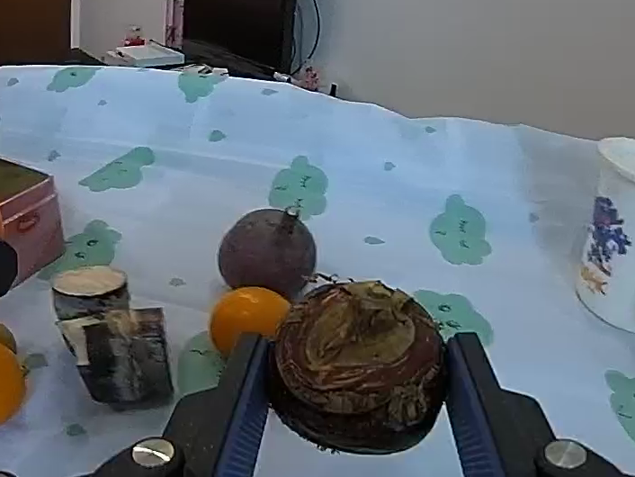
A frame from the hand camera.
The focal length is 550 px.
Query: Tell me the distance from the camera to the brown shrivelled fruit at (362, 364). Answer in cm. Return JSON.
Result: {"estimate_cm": 10.4}
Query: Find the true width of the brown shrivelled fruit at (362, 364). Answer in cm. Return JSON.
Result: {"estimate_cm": 3.4}
